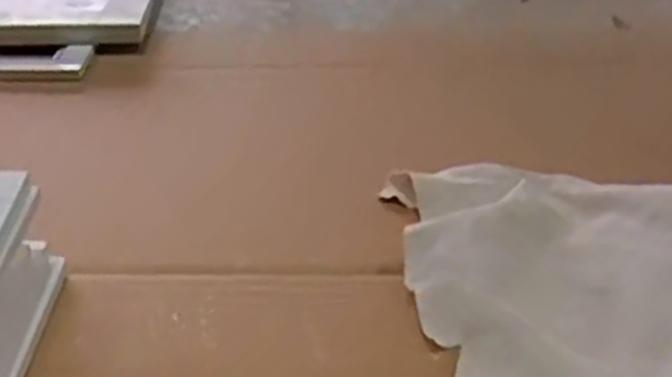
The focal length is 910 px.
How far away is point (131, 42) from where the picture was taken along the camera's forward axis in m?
1.011

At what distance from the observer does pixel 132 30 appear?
100.4 cm

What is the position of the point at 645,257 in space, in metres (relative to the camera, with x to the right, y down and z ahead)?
(0.200, 0.045, 0.604)

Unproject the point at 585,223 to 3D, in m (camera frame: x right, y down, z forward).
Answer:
(0.183, 0.025, 0.680)

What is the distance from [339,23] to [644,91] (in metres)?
0.482

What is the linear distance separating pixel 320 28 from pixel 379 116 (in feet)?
0.696

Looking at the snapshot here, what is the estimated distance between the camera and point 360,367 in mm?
572

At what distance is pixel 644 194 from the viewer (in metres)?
0.657

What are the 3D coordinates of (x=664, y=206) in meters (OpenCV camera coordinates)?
(0.219, 0.012, 0.622)

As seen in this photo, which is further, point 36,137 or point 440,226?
point 36,137

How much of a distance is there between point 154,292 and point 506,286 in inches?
9.46

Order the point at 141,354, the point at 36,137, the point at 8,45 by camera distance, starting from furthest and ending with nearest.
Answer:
the point at 8,45 > the point at 36,137 > the point at 141,354

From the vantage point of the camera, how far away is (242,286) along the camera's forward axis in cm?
64.8

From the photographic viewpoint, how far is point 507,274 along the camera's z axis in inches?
24.26

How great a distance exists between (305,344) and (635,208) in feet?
0.823

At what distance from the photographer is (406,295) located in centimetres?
62.4

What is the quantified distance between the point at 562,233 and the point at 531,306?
102 millimetres

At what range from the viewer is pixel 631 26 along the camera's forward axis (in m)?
1.101

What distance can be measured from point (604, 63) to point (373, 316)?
1.201 ft

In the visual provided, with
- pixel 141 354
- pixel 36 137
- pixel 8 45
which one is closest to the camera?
pixel 141 354

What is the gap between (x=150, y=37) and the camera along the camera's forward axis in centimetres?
104.3

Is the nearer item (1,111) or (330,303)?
(330,303)
